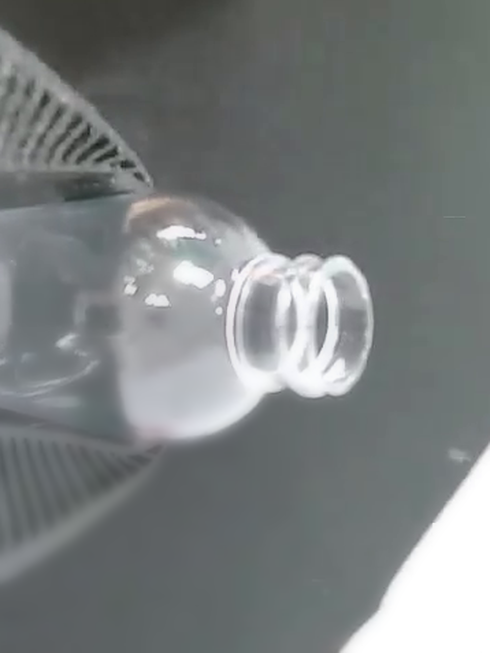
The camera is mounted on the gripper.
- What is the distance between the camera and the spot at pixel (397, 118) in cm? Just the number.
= 29.1
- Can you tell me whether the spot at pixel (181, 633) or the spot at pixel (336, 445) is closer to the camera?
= spot at pixel (181, 633)
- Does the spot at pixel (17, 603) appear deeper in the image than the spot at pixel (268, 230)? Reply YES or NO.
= NO
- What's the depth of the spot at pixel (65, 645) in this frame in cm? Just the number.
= 22.6
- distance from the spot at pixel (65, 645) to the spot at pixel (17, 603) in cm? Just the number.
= 2.9
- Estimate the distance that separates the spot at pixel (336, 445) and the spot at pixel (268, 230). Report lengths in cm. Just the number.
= 11.2
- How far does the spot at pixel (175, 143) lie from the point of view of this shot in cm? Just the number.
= 21.9
